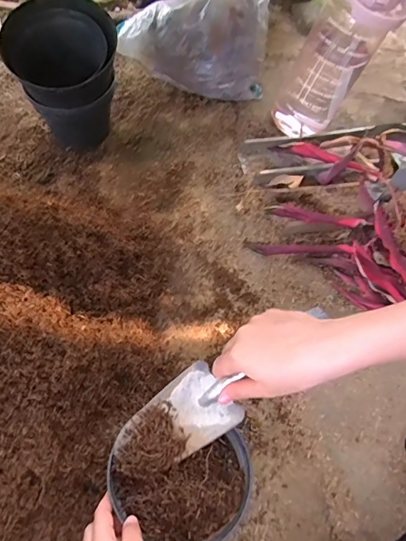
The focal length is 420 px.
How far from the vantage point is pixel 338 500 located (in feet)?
1.767

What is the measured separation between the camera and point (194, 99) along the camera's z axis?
2.793 feet

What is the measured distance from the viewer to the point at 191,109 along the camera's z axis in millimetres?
843

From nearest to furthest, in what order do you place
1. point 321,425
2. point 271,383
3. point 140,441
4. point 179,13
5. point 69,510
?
point 271,383
point 140,441
point 69,510
point 321,425
point 179,13

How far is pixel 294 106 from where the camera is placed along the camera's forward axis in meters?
0.821

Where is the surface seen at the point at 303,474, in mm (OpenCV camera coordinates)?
(128, 263, 546)

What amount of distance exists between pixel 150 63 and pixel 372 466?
2.552 ft

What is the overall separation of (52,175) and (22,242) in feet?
0.946

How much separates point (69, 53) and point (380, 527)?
831 mm

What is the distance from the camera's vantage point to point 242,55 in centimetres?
79.9

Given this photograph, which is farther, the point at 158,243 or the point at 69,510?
the point at 158,243

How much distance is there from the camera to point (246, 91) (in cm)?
83.1

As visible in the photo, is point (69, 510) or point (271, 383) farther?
point (69, 510)

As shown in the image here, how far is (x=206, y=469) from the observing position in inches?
17.47

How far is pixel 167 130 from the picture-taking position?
809mm

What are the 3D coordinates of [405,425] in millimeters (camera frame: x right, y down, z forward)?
(277, 214, 597)

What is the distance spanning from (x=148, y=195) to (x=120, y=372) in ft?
1.071

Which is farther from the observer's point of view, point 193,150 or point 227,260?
point 193,150

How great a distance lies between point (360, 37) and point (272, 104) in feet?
0.693

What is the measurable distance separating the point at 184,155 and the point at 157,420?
1.731 ft

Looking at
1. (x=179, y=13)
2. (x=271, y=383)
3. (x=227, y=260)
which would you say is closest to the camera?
(x=271, y=383)

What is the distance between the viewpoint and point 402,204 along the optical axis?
2.334ft

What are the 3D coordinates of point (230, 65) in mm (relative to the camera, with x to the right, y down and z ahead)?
(48, -376, 799)
